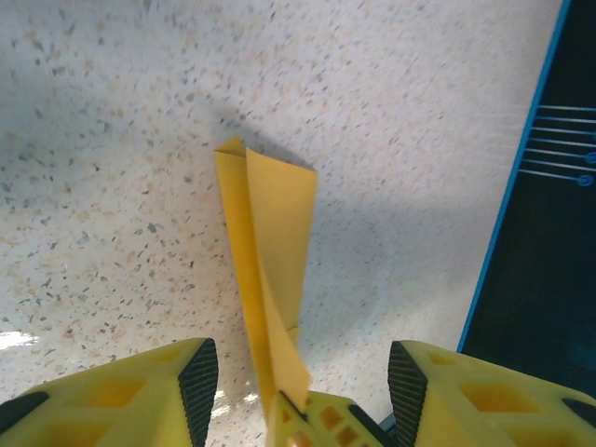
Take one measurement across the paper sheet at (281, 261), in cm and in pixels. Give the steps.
Actual size ≈ 12.7 cm
Edges: (263, 156), (305, 400)
Size in pixels = √((305 - 263)² + (400 - 156)²) = 248 px
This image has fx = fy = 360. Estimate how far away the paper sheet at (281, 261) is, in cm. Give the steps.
Depth = focal length · actual size / size in pixels = 360 · 12.7 / 248 = 18.4 cm
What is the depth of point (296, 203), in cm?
21.8
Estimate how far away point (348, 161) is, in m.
0.25
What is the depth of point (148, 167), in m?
0.15
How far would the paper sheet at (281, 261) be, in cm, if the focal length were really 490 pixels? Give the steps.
Depth = focal length · actual size / size in pixels = 490 · 12.7 / 248 = 25.1 cm
